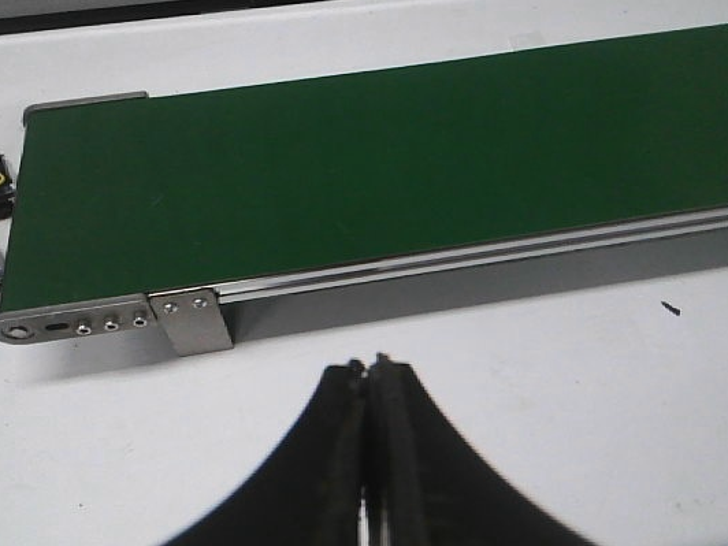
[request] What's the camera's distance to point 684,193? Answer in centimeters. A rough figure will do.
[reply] 39 cm.
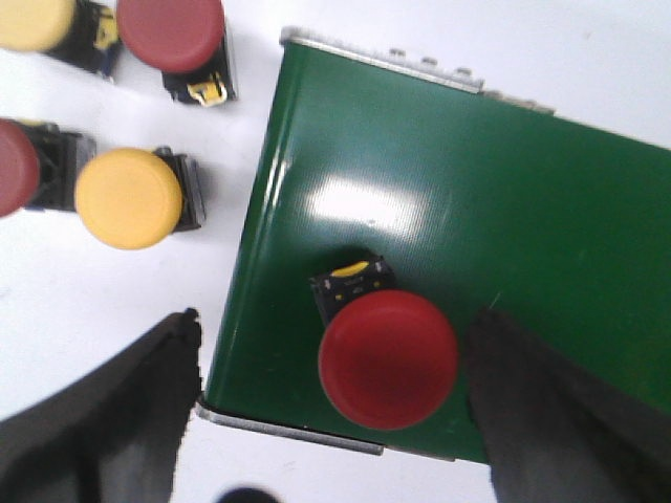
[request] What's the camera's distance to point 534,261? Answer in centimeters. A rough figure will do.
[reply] 22 cm.
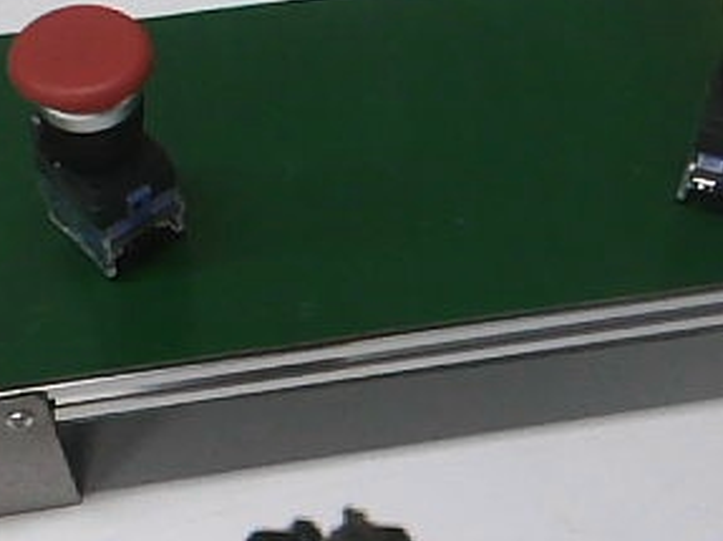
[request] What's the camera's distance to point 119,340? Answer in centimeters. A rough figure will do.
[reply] 37 cm.
